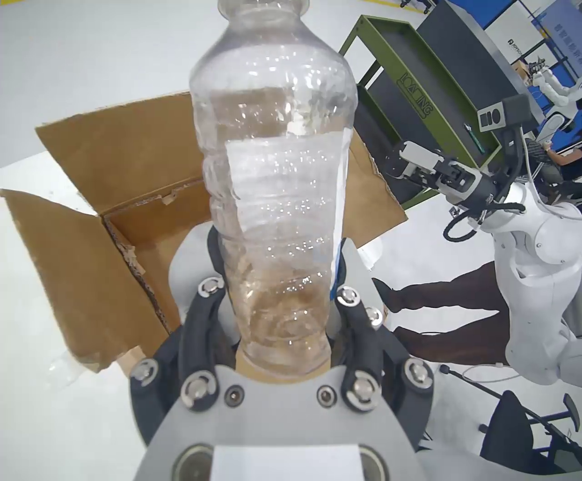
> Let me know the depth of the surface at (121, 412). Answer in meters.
~0.329 meters.
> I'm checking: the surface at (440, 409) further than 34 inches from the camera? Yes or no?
Yes.
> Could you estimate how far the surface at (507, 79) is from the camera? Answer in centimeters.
~82.6 centimeters.
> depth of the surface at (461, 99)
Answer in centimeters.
~83.6 centimeters.
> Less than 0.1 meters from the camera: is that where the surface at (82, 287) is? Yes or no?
No.
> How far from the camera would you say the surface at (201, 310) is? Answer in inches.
~3.2 inches.
